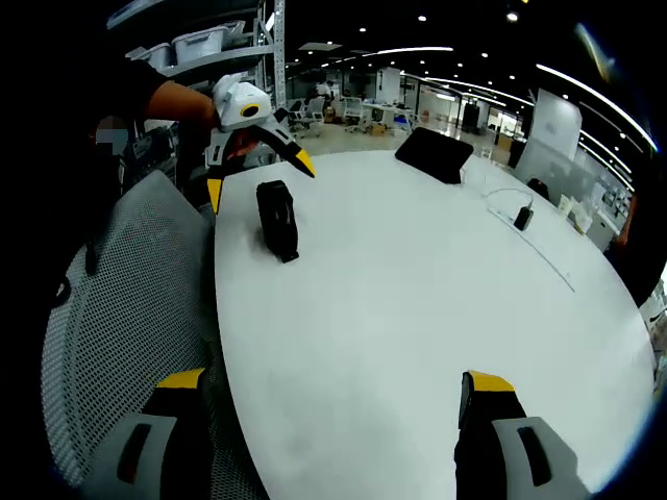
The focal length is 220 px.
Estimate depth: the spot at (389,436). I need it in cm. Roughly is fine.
Roughly 14 cm
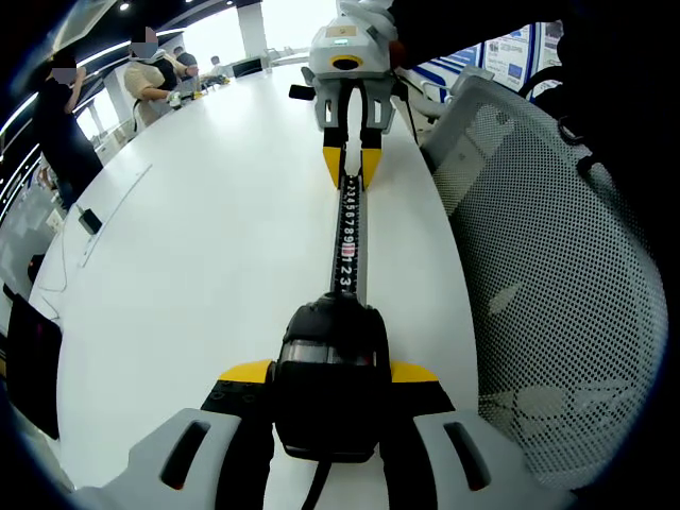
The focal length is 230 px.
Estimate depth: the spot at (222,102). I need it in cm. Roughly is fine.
Roughly 61 cm
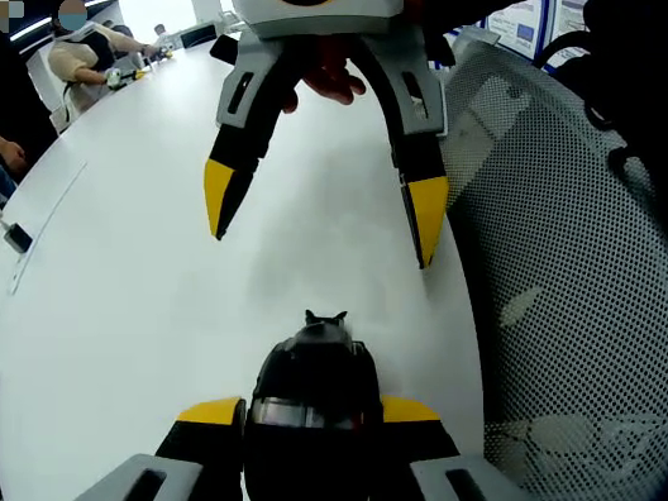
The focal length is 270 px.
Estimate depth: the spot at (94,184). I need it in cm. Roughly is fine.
Roughly 29 cm
